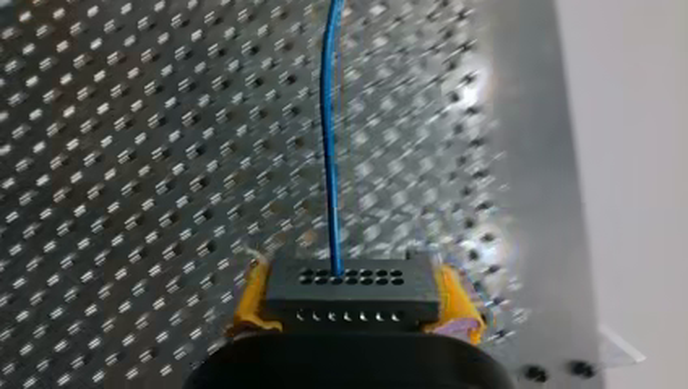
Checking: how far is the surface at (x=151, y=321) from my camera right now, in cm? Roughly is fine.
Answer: Approximately 29cm.
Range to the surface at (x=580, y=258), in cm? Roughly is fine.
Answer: Approximately 30cm.
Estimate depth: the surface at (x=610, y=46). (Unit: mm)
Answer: Approximately 307mm.
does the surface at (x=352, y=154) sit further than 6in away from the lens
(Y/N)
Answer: Y.
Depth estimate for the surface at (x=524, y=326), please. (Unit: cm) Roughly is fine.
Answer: Approximately 30cm.
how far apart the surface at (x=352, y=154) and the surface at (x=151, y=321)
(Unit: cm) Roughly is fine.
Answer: Approximately 16cm.
